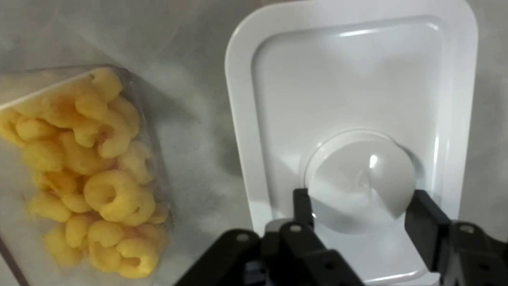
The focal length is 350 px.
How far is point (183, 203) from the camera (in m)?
0.288
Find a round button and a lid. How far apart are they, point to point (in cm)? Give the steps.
Round button: at (361, 183), depth: about 15.8 cm
Lid: at (350, 71), depth: about 14.8 cm
Difference across the image: about 4.9 cm
Depth difference = 15.8 - 14.8 = 1.0 cm
Total distance = sqrt(difference across the image^2 + depth difference^2) = sqrt(4.9^2 + 1.0^2) = 5.0 cm
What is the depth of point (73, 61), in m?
0.230
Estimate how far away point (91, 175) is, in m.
0.221
